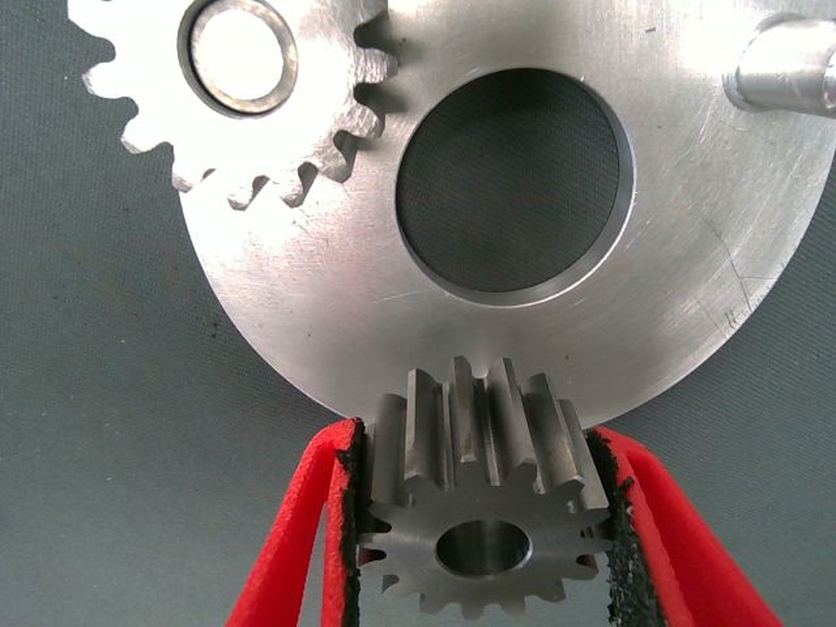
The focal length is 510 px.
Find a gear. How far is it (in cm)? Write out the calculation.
Position in the image: (486, 495)
Endpoints: (367, 485), (604, 491)
Size in the image = √((604 − 367)² + (491 − 485)²) = 237 px
True size ≈ 3.6 cm
Depth = focal length × true size / size in the image = 510 × 3.6 / 237 = 7.7 cm
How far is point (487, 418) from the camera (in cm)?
8.3
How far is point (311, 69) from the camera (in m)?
0.069
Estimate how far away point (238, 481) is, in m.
0.147
